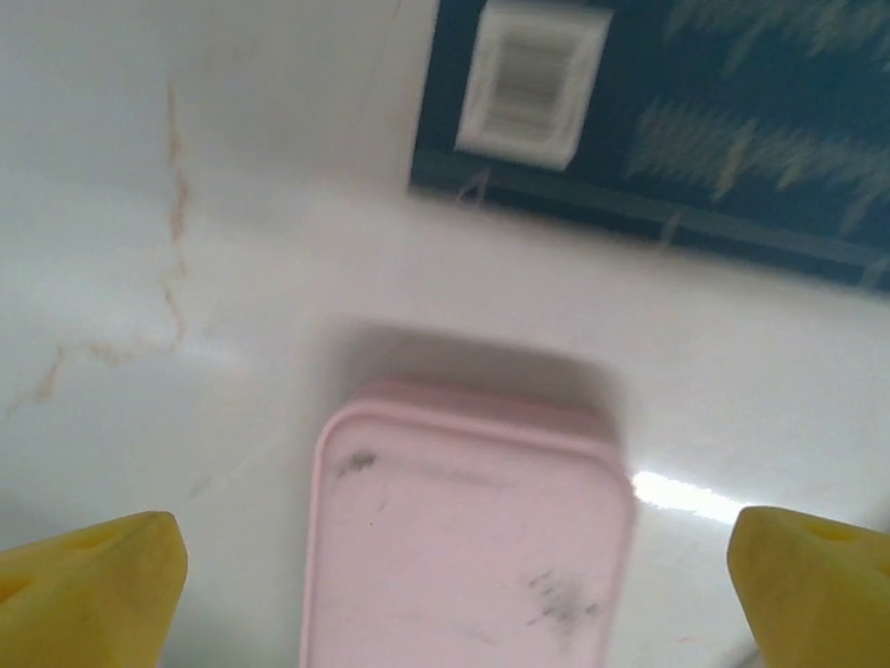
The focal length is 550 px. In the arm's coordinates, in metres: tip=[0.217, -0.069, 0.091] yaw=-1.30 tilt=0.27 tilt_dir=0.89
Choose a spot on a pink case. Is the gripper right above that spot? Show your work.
Pink case: pixel (474, 514)
Going straight down, the gripper lands at: (483, 425)
Gap right in the picture ≈ -0.003 m
Gap up in the picture ≈ -0.025 m
Picture right, in the arm's axes = (cos(yaw), sin(yaw)) = (cos(-1.30), sin(-1.30)) = (0.267, -0.964)
Picture up, in the arm's axes = (-sin(yaw), cos(yaw)) = (0.964, 0.267)
Move = gap right * picture right + gap up * picture up = -0.003 * (0.267, -0.964) + (-0.025) * (0.964, 0.267) = (-0.025, -0.004) m
Target = tip + move = (0.217, -0.069) + (-0.025, -0.004) = (0.192, -0.073) m
Distance to move = sqrt((-0.025)^2 + (-0.004)^2) = 0.025 m
Lined up (within 0.02 m)? 0.025 >= 0.02, so no
